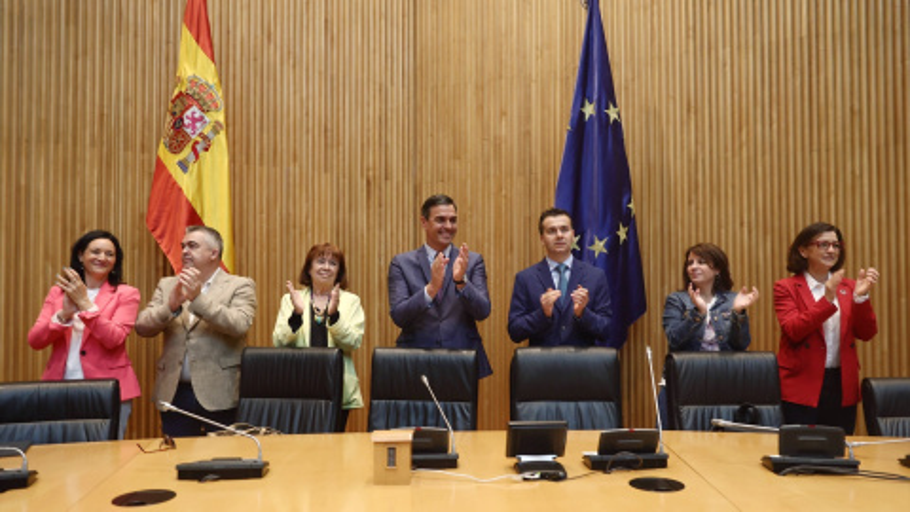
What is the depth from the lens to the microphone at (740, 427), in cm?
271.5
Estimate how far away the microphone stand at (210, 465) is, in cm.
203.1
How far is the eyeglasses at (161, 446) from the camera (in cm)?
239.7
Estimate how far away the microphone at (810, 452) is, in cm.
215.4
